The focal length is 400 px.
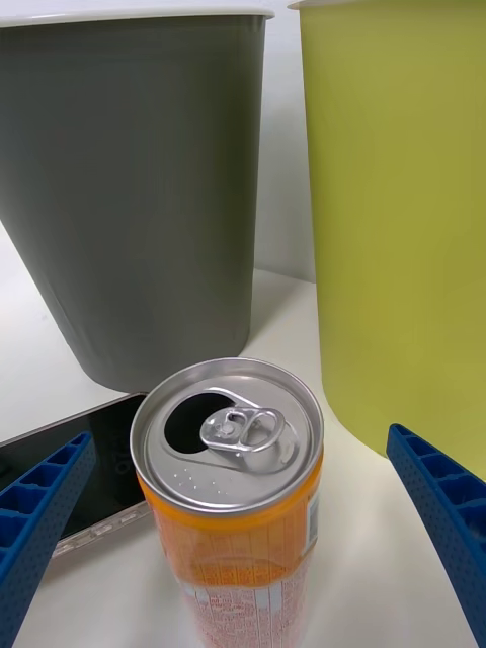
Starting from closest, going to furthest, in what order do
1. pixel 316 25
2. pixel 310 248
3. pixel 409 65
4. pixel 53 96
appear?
1. pixel 409 65
2. pixel 316 25
3. pixel 53 96
4. pixel 310 248

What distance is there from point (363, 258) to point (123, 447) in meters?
0.159

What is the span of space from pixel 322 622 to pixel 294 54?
37.4cm

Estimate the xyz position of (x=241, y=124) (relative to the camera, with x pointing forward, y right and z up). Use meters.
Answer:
(0.221, 0.000, 0.112)

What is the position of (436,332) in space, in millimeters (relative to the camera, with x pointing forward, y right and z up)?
(172, 85, -3)

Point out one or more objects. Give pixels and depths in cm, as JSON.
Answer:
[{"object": "can", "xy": [238, 506], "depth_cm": 9.0}]

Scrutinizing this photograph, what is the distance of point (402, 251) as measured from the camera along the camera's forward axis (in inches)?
6.29

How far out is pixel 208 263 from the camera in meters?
0.252

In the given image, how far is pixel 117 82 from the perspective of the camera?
0.549 feet

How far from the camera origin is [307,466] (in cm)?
9.6

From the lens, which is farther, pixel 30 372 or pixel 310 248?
pixel 310 248

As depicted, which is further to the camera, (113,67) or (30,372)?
(30,372)

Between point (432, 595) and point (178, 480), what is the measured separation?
16.3 centimetres

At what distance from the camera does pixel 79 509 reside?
0.619ft

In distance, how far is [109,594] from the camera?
193 mm

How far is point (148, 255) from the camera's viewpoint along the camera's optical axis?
0.227 meters

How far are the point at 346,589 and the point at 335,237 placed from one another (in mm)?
169

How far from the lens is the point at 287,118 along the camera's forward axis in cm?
34.2
